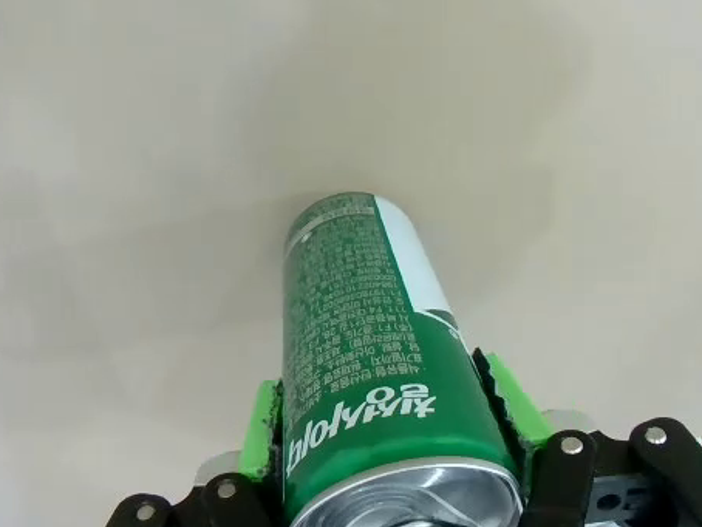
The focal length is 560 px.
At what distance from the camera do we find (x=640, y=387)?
278 mm

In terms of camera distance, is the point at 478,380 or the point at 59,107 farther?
the point at 59,107

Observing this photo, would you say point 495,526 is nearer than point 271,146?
Yes

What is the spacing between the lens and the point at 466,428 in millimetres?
101

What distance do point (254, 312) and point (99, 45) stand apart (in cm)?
12.5

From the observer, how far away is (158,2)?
0.17 metres

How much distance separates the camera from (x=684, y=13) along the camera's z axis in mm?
180

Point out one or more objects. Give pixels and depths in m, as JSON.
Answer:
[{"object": "table", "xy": [164, 107], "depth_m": 0.188}]

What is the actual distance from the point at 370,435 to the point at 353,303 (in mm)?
44

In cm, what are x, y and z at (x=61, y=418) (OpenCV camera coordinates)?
(-15.2, 8.2, 26.0)

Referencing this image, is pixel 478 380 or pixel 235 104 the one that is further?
pixel 235 104

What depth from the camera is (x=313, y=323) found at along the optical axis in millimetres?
141

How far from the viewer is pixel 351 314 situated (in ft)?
0.44

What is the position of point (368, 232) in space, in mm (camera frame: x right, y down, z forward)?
(5, -10, 173)

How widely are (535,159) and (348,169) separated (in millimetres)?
73

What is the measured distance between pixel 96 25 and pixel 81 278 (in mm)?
106

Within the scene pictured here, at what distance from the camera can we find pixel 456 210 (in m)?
0.22

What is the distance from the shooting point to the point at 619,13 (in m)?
0.18
